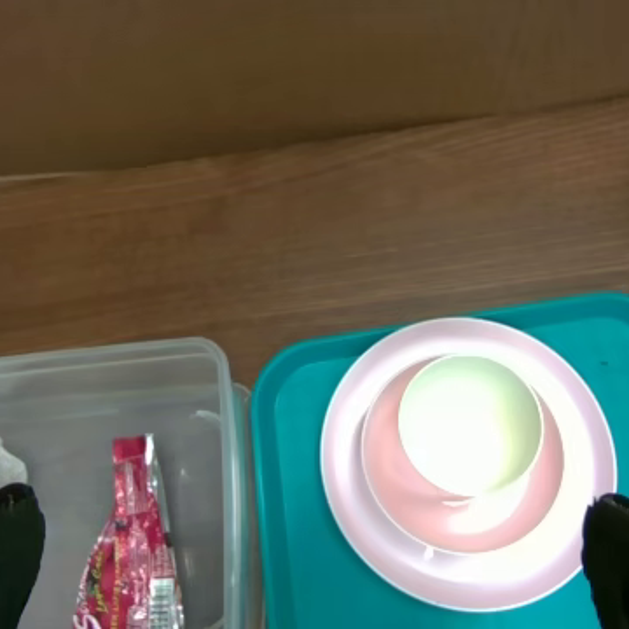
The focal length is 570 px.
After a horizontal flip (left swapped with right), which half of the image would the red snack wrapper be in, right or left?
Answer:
right
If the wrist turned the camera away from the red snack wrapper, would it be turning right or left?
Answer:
right
